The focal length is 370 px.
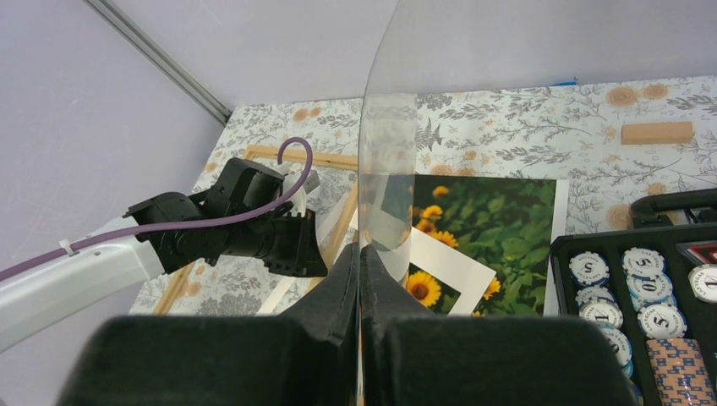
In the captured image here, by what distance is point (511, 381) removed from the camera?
3.0cm

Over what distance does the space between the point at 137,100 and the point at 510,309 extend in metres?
0.851

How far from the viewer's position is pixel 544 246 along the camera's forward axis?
49.1 cm

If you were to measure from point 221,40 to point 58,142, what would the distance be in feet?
1.196

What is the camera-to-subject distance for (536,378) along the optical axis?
0.098ft

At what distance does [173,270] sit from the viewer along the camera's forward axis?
389mm

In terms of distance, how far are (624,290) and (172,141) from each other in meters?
0.928

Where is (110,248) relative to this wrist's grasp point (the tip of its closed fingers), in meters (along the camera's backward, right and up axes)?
(-0.209, -0.248, -0.022)

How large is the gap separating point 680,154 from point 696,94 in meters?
0.103

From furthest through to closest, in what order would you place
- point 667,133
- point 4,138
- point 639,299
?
point 4,138, point 667,133, point 639,299

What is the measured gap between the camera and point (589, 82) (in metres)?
0.586

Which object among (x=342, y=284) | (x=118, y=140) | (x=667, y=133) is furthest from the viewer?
(x=118, y=140)

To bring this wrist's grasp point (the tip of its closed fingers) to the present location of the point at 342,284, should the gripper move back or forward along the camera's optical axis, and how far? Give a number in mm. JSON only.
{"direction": "back", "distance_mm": 51}

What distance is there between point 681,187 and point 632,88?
0.177 metres

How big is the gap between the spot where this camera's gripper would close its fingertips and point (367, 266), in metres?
0.033

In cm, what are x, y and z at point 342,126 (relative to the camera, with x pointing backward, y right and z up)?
(-76.3, -4.0, 16.8)

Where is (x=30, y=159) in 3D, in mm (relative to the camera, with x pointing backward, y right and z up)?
(-653, -598, 86)

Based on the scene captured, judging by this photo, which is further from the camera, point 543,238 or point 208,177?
point 208,177

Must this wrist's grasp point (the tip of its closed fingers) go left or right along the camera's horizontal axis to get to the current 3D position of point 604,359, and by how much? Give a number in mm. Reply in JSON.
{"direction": "right", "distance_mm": 22}

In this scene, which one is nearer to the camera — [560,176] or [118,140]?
[560,176]

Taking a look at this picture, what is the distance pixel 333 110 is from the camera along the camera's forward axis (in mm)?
800

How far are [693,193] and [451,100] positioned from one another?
1.262 feet

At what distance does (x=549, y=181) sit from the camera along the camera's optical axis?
529mm

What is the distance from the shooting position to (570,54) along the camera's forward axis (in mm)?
550

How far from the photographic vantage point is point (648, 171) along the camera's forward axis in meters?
0.482

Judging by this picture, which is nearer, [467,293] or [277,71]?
[467,293]

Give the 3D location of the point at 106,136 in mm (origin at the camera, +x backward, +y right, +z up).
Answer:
(-755, -533, 147)
